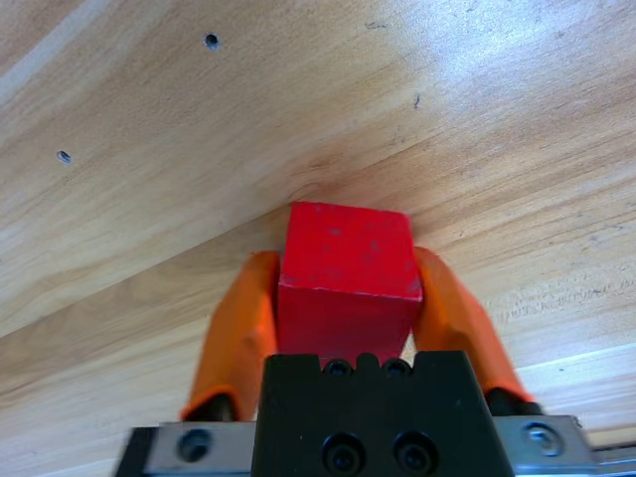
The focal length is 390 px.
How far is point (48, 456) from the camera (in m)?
0.316
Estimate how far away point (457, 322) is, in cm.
10.0
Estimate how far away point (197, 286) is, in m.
0.169
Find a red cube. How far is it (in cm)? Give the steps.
Pixel: (350, 287)
Edges: (279, 278), (421, 295)
Size in the image = √((421 − 279)² + (295 − 278)²) = 143 px
Actual size ≈ 4.1 cm
Distance from the camera = focal length × actual size / size in the image = 390 × 4.1 / 143 = 11.2 cm
